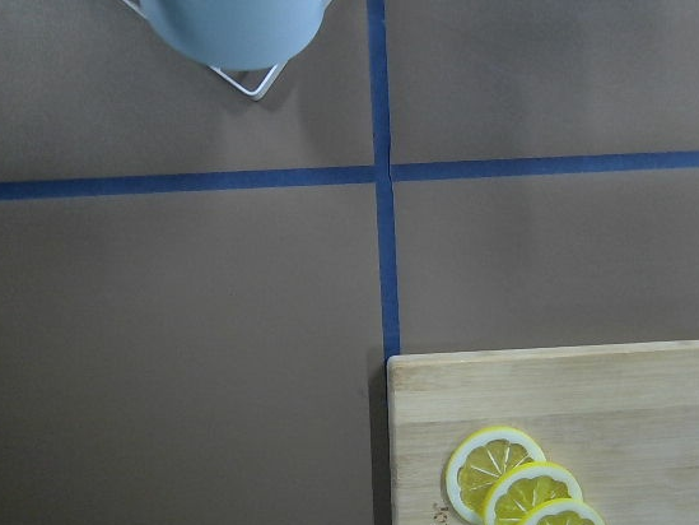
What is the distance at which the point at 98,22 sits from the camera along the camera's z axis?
0.325m

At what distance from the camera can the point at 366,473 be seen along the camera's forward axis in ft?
1.124

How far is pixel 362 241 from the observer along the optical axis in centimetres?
33.6

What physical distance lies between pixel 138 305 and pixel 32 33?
0.509 feet

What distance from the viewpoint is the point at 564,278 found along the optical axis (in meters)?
0.341

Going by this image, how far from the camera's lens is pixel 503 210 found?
338 millimetres

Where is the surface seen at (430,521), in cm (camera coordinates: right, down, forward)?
(4.6, 14.8, 33.2)

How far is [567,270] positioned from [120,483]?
0.933ft

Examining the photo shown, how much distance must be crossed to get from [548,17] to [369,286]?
0.181m

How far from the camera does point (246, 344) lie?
13.27 inches

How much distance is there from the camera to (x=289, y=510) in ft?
1.124

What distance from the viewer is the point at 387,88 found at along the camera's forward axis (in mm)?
332

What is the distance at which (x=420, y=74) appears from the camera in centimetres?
33.2

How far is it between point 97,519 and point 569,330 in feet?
0.963

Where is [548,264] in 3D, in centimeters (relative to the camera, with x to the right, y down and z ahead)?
(11.5, 0.1, 34.0)

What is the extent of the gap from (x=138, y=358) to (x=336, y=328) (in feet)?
0.369

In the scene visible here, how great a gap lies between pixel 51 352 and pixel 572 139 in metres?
0.316

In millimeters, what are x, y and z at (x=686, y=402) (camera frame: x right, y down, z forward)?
(194, 80, 331)
